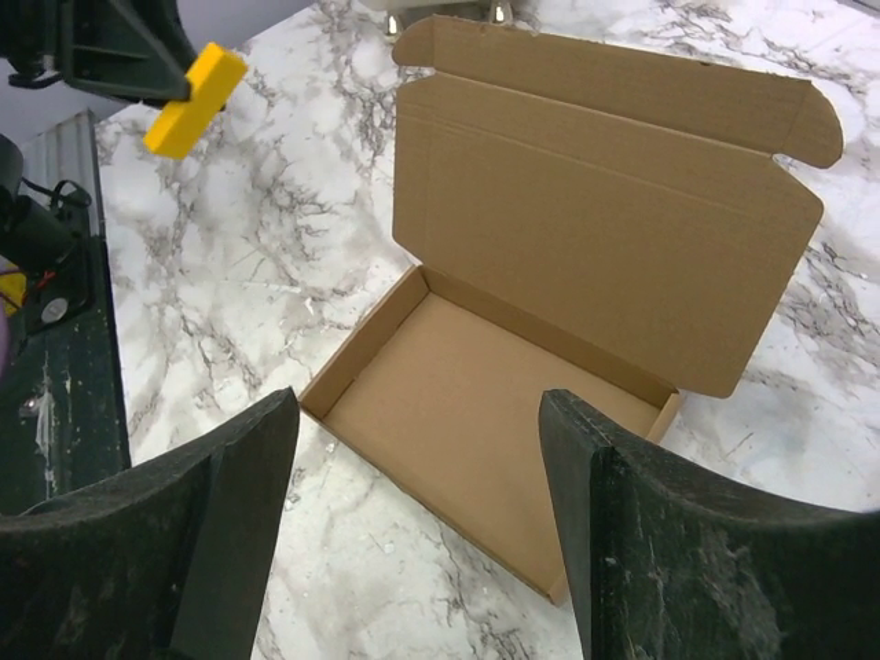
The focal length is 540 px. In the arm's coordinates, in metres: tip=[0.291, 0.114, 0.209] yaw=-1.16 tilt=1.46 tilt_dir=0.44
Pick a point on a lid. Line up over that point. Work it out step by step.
Lid: at (597, 184)
Going straight down, the gripper lands at: (514, 545)
Gap right in the image: about 0.072 m
Gap up in the image: about 0.148 m
Image right, in the arm's axes = (cos(yaw), sin(yaw)) = (cos(-1.16), sin(-1.16)) = (0.399, -0.917)
Image up, in the arm's axes = (-sin(yaw), cos(yaw)) = (0.917, 0.399)
Move = gap right * image right + gap up * image up = 0.072 * (0.399, -0.917) + 0.148 * (0.917, 0.399) = (0.164, -0.007) m
Target = tip + move = (0.291, 0.114) + (0.164, -0.007) = (0.455, 0.107) m
Length of the move = sqrt(0.164^2 + (-0.007)^2) = 0.164 m
Already lined up (within 0.02 m)? 0.164 >= 0.02, so no
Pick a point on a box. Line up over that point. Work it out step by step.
Box: at (607, 227)
Going straight down, the gripper lands at: (514, 545)
Gap right in the image: about 0.075 m
Gap up in the image: about 0.134 m
Image right, in the arm's axes = (cos(yaw), sin(yaw)) = (cos(-1.16), sin(-1.16)) = (0.399, -0.917)
Image up, in the arm's axes = (-sin(yaw), cos(yaw)) = (0.917, 0.399)
Move = gap right * image right + gap up * image up = 0.075 * (0.399, -0.917) + 0.134 * (0.917, 0.399) = (0.153, -0.015) m
Target = tip + move = (0.291, 0.114) + (0.153, -0.015) = (0.444, 0.099) m
Length of the move = sqrt(0.153^2 + (-0.015)^2) = 0.154 m
Already lined up (within 0.02 m)? 0.154 >= 0.02, so no
